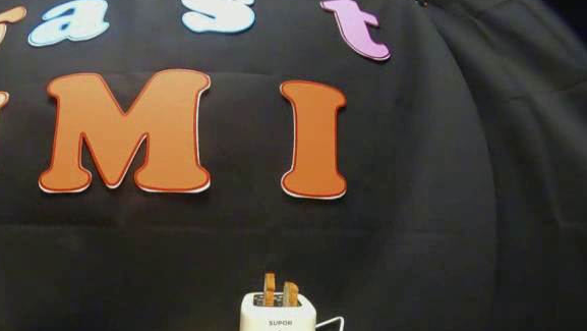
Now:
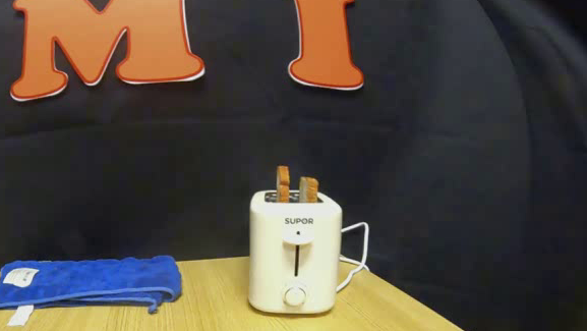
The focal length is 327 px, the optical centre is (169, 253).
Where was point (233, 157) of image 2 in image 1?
[228, 260]
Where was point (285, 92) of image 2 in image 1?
[276, 203]
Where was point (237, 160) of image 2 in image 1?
[231, 263]
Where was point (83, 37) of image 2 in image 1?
[108, 138]
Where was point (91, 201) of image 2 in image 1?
[100, 290]
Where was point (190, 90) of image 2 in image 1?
[196, 199]
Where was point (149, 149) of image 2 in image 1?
[156, 249]
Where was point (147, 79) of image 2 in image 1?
[160, 188]
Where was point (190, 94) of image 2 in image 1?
[196, 203]
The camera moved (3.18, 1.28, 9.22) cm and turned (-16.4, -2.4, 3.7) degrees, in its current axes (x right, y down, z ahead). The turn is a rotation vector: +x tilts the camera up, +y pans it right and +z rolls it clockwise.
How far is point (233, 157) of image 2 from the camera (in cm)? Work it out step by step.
Match in image 1: (228, 260)
Lens distortion: too large to triangulate
Depth ≈ 58.2 cm
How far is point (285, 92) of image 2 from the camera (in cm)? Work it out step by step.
Match in image 1: (276, 203)
Lens distortion: too large to triangulate
Depth ≈ 51.4 cm
